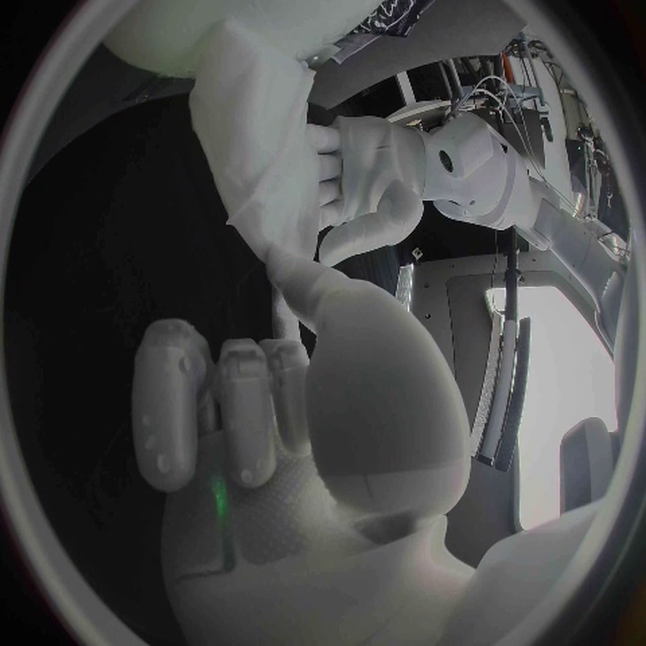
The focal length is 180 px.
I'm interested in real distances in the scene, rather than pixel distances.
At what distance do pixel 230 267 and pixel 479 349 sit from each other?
83.86 inches

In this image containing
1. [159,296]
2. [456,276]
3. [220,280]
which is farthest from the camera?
[456,276]

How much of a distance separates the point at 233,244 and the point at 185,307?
0.232m

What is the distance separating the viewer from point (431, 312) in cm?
204.3

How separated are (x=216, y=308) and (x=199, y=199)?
0.277 m

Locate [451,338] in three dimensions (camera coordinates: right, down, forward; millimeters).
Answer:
(1471, 137, 1670)

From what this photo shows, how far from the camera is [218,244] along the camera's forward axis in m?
0.500

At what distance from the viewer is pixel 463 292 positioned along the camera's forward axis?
1.912 meters

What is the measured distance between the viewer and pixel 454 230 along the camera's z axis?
220.3 cm

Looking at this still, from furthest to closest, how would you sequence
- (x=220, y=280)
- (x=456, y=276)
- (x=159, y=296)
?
1. (x=456, y=276)
2. (x=220, y=280)
3. (x=159, y=296)

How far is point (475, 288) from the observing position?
181.6cm

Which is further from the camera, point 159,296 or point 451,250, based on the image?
point 451,250

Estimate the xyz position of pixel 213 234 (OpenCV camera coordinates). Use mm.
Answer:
(-325, -220, 482)

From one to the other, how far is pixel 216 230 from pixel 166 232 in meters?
0.158

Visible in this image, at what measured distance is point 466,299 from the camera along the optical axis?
1826mm

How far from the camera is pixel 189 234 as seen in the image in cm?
41.8

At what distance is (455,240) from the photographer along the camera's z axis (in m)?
2.264

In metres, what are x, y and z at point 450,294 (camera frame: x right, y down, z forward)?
(1.775, -0.311, 2.036)

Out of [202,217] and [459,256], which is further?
[459,256]

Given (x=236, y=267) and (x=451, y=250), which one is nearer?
(x=236, y=267)

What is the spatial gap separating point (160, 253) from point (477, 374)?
2.180 meters

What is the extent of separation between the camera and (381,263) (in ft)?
6.479

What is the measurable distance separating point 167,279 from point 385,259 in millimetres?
2226
